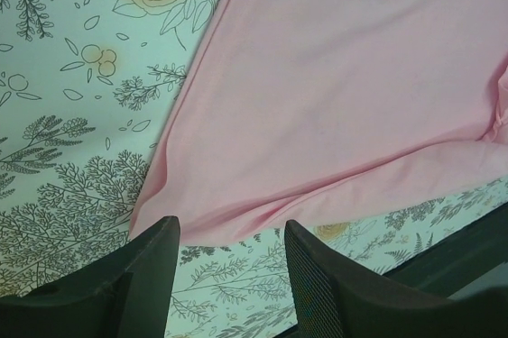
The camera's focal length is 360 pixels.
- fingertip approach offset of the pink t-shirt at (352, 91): 12.8 centimetres
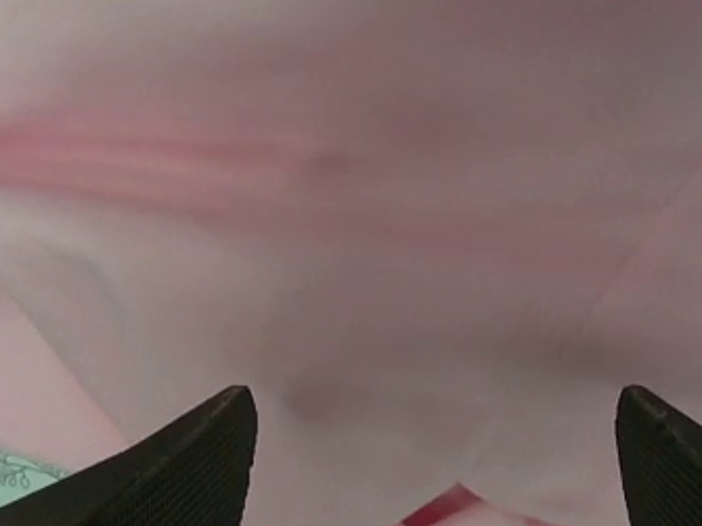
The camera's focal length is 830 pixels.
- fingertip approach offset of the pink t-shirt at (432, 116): 5.7 centimetres
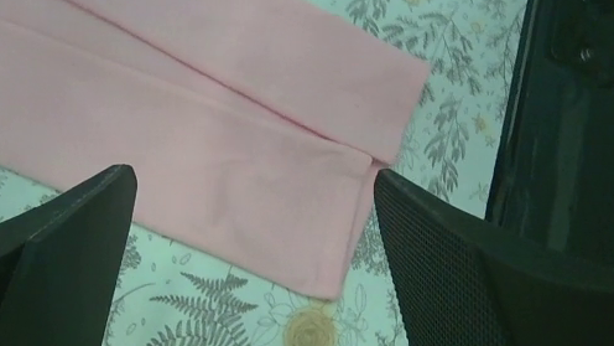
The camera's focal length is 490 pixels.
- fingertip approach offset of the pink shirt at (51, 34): 21.7 centimetres
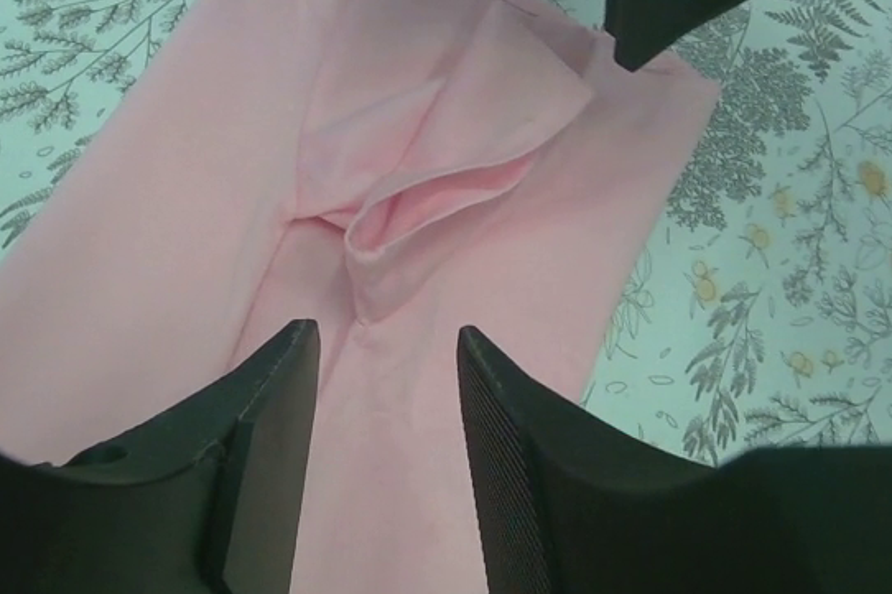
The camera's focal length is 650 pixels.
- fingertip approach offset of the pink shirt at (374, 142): 15.7 centimetres
